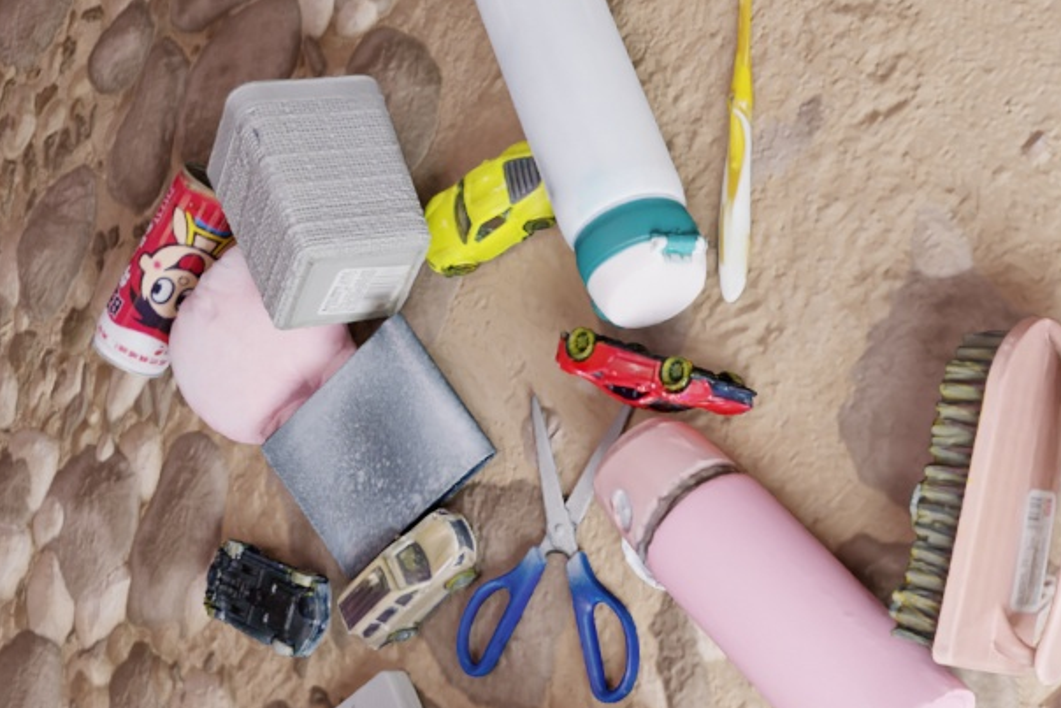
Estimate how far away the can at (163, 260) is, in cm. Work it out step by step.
Edges: (210, 187), (118, 368)
Real size ≈ 12.9 cm
Size in the image = √((210 - 118)² + (368 - 187)²) = 203 px
Focal length ≈ 1610 px
Depth = focal length × real size / size in the image = 1610 × 12.9 / 203 = 102.3 cm
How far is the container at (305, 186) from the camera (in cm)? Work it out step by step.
Edges: (318, 78), (318, 326)
Real size ≈ 13.9 cm
Size in the image = 326 - 78 = 248 px
Depth = focal length × real size / size in the image = 1610 × 13.9 / 248 = 90.2 cm
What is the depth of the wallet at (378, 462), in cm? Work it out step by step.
Edges: (297, 507), (448, 382)
Real size ≈ 10.8 cm
Size in the image = √((448 - 297)² + (507 - 382)²) = 196 px
Depth = focal length × real size / size in the image = 1610 × 10.8 / 196 = 88.7 cm
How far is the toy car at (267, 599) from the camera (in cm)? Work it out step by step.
Edges: (206, 573), (329, 627)
Real size ≈ 7.7 cm
Size in the image = √((329 - 206)² + (627 - 573)²) = 134 px
Depth = focal length × real size / size in the image = 1610 × 7.7 / 134 = 92.5 cm
